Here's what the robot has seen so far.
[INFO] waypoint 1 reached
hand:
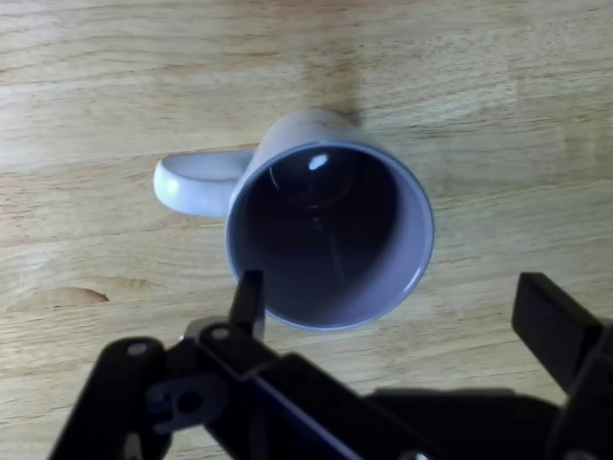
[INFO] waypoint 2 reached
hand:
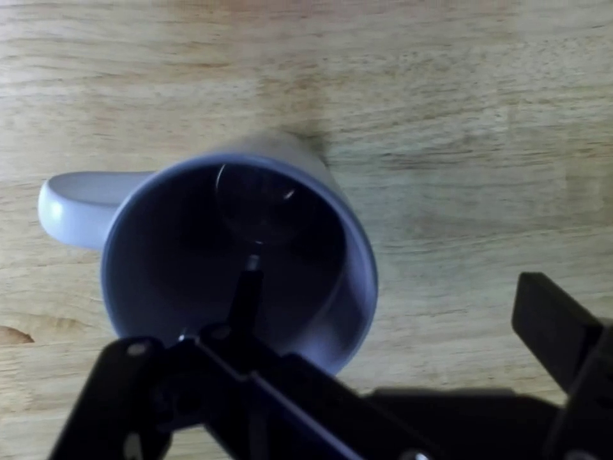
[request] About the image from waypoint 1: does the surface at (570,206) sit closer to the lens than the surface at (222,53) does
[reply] no
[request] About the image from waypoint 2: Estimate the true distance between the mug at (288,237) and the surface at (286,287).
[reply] 5 cm
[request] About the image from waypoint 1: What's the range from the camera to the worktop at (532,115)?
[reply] 30 cm
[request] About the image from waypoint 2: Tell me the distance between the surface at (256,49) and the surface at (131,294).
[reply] 15 cm
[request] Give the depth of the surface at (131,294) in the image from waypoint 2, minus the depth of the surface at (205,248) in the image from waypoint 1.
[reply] -17 cm
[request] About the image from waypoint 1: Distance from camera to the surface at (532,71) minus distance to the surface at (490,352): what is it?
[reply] -9 cm
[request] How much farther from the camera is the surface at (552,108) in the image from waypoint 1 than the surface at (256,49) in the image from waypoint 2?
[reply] 6 cm
